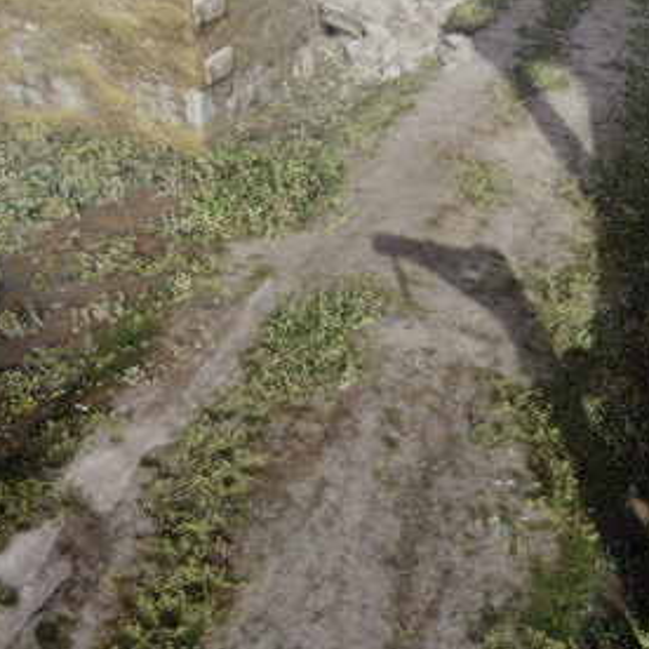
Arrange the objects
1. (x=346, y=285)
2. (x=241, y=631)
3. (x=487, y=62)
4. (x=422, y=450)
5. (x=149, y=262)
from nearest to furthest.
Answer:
(x=241, y=631) → (x=422, y=450) → (x=346, y=285) → (x=149, y=262) → (x=487, y=62)

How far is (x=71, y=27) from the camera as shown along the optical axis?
1030 centimetres

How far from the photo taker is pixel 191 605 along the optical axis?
5.79 m

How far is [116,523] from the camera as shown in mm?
6294

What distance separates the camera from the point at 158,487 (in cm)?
645

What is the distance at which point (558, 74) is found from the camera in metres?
11.6

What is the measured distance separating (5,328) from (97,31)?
168 inches

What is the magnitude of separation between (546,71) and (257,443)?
881 cm

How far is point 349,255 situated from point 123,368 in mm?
2675

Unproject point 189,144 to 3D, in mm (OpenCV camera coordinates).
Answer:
(-1845, -2584, 10732)

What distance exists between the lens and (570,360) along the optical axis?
24.0 ft

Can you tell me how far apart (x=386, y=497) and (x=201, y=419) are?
70.5 inches

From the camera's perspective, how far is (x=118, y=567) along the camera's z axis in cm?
602

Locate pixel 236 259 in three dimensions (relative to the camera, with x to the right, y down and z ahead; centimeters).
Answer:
(-95, -79, 884)

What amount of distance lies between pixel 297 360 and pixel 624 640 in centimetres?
362

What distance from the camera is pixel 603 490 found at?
6.26 m

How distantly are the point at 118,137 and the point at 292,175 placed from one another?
3.24m

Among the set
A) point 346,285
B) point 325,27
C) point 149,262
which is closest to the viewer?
point 346,285

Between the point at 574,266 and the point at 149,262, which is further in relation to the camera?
the point at 149,262

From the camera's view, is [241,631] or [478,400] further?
[478,400]

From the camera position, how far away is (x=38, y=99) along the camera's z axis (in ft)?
37.1

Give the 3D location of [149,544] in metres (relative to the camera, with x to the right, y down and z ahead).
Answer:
(-1.23, 1.57, 6.15)

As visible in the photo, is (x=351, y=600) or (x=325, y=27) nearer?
(x=351, y=600)
